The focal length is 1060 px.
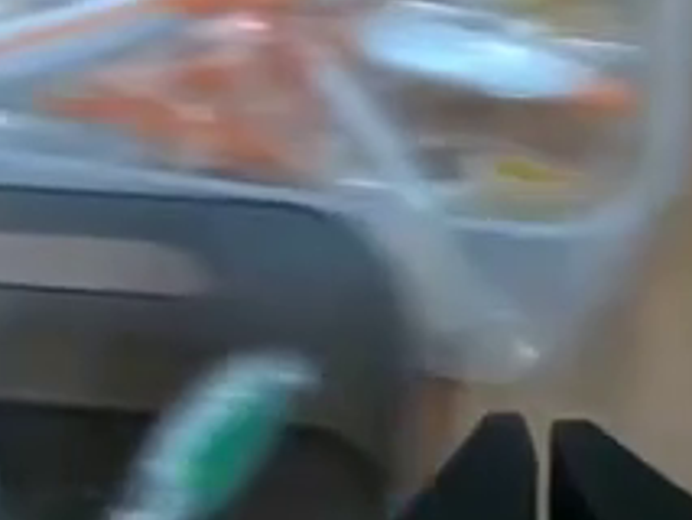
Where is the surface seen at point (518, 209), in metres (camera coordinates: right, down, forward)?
(0.039, -0.011, 0.232)

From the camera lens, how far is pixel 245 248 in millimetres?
180

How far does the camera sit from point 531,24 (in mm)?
229

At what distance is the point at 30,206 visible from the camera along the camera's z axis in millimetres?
183

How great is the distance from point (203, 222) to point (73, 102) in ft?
0.210

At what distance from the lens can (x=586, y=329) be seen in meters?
0.242

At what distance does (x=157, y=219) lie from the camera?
179 mm

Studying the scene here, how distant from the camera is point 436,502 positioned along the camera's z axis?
8.3cm

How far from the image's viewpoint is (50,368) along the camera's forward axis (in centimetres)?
23.5

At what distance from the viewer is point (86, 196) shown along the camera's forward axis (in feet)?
0.585

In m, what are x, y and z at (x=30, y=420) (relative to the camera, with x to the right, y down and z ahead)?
(-0.070, 0.036, 0.243)

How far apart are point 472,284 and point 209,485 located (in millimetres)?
72

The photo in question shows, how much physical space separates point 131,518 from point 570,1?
0.154 meters

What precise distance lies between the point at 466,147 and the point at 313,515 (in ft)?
0.286

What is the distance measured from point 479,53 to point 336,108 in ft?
0.109

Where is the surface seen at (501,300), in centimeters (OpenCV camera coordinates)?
(3.6, 0.9, 23.7)

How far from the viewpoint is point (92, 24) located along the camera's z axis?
226mm
